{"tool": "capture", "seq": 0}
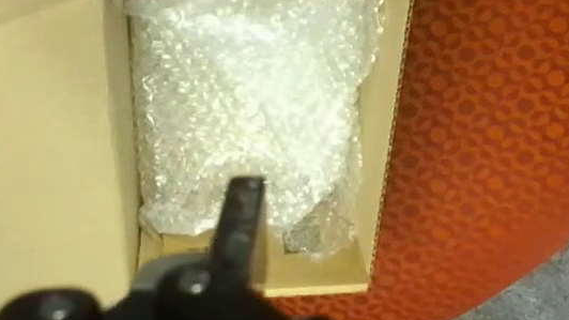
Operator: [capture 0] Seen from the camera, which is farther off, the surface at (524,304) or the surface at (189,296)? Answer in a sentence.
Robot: The surface at (524,304) lies farther out.
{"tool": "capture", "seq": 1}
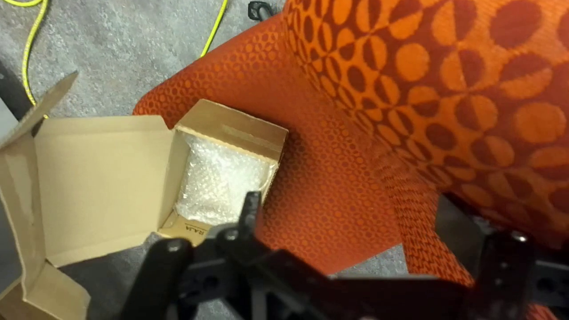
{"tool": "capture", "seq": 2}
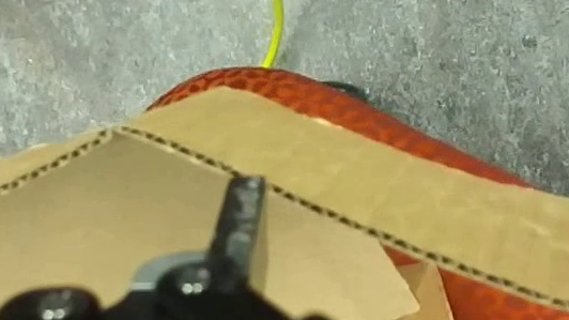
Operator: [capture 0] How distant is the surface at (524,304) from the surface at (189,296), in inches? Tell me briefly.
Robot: Around 53.0 inches.
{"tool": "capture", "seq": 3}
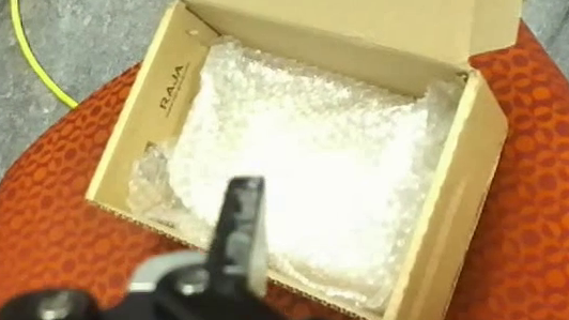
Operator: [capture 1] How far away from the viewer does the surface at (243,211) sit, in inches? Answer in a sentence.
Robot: The depth is 5.4 inches.
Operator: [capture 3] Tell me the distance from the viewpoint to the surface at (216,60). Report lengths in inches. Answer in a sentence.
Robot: It's about 22.4 inches away.
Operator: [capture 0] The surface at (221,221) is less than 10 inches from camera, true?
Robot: yes
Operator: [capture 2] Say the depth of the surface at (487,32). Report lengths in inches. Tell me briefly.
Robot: 35.2 inches, roughly.
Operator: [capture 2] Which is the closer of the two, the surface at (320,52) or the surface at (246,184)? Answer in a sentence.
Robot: It looks like the surface at (246,184) is nearer.
